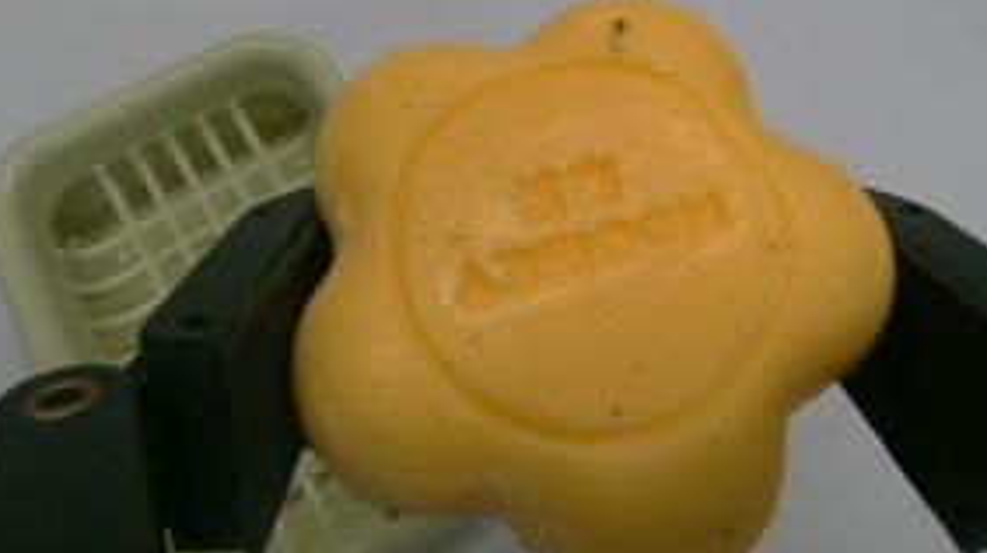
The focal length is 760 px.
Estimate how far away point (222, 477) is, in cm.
6.7
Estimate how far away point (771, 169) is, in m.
0.072
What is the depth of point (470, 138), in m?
0.072
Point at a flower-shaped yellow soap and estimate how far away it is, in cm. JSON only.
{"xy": [607, 288], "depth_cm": 6.7}
